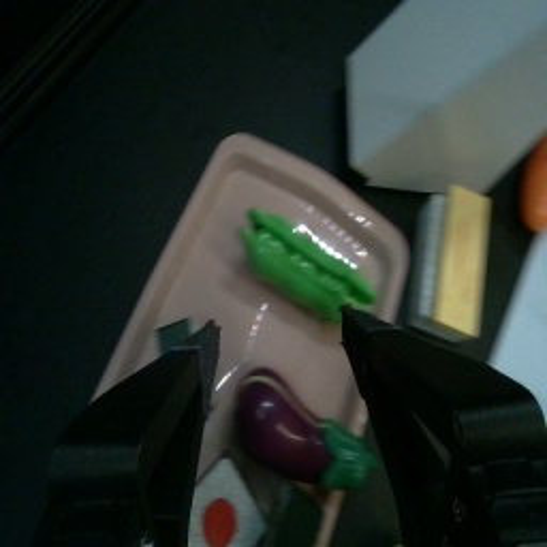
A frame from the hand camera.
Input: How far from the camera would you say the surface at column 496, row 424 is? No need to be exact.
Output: Approximately 7 cm.
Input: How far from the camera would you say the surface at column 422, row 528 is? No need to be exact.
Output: Approximately 10 cm.
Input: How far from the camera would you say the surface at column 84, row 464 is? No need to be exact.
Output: Approximately 7 cm.
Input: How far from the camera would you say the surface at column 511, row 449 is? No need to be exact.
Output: Approximately 7 cm.
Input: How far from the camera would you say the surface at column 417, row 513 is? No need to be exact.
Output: Approximately 10 cm.
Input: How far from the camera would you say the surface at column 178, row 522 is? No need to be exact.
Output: Approximately 10 cm.
